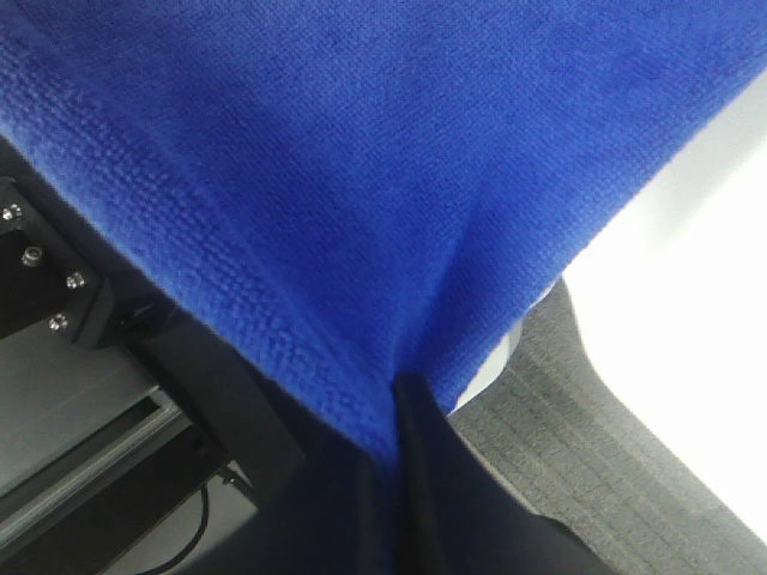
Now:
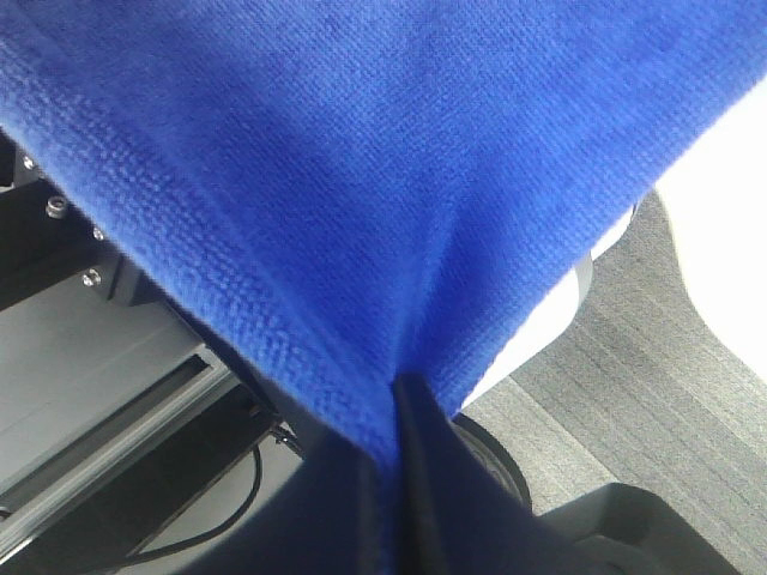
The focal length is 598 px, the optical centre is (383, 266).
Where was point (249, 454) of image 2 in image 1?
[196, 494]
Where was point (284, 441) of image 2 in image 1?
[231, 482]
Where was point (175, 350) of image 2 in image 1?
[128, 393]
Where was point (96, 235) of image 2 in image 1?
[69, 283]
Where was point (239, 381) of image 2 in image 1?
[190, 422]
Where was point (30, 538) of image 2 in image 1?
out of view
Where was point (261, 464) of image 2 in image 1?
[208, 503]
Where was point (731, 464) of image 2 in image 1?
[653, 507]
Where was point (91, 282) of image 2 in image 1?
[58, 325]
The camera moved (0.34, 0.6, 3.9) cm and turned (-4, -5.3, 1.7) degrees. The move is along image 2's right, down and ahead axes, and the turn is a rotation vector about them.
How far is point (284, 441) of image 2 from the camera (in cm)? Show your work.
Same point in image 1: (231, 482)
Lens distortion: small
Corrected for the turn = (231, 482) rotated by (4, 5.3, -1.7) degrees = (297, 436)
Shift in x = 297 - 284 = 13 px
Pixels from centre = 297 - 383 = -86 px
Depth = (focal length * move right - pixels from centre * move ahead) / shift = (598 * 0.34 - (-86) * 3.9) / 13 = (203.32 - (-335.4)) / 13 = 538.72 / 13 = 41.4 cm
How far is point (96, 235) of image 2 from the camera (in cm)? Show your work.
Same point in image 1: (69, 283)
Lens distortion: small
Corrected for the turn = (69, 283) rotated by (4, 5.3, -1.7) degrees = (137, 249)
Shift in x = 137 - 96 = 41 px
Pixels from centre = 137 - 383 = -246 px
Depth = (focal length * move right - pixels from centre * move ahead) / shift = (598 * 0.34 - (-246) * 3.9) / 41 = (203.32 - (-959.4)) / 41 = 1162.72 / 41 = 28.4 cm
